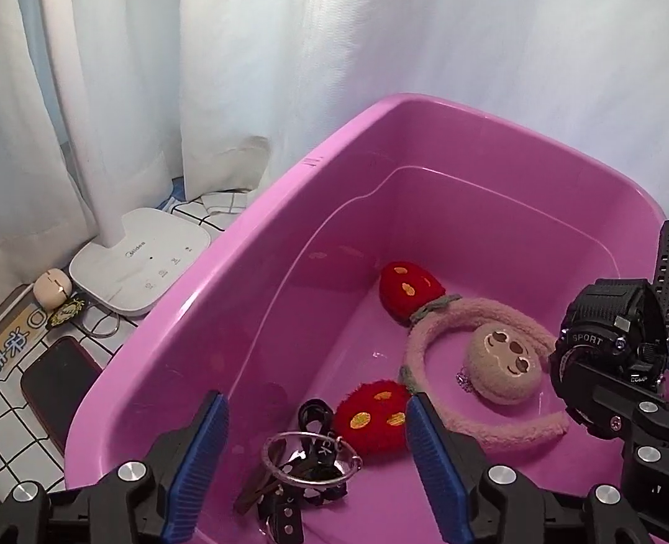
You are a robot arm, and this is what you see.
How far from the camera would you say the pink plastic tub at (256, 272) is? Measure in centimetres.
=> approximately 16.0cm
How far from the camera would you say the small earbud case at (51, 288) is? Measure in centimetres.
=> approximately 33.2cm
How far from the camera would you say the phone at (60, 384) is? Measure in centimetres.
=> approximately 27.1cm
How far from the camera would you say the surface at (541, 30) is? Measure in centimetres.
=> approximately 24.0cm
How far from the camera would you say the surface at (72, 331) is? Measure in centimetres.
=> approximately 32.1cm
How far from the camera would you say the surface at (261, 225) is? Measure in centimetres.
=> approximately 15.6cm
